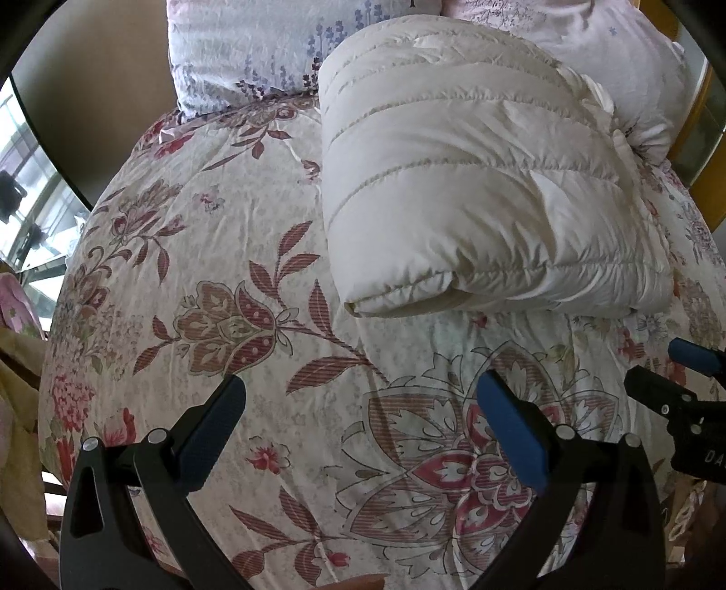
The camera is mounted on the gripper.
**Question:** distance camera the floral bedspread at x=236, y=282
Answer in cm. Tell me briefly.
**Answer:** I'd estimate 17.6 cm.

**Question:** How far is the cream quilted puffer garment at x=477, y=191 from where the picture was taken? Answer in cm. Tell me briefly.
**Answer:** Close to 8.8 cm.

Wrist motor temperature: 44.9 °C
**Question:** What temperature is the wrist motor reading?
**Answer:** The wrist motor reads 44.9 °C.

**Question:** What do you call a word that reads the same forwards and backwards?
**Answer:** A palindrome

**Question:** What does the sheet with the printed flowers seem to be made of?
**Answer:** It seems to be made of woven fabric.

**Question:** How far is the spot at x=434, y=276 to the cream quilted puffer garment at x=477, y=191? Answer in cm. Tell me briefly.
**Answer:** Looks like 3.6 cm.

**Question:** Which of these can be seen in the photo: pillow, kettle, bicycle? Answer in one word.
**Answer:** Pillow

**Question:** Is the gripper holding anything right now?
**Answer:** No, its jaws are open and nothing is held between them.

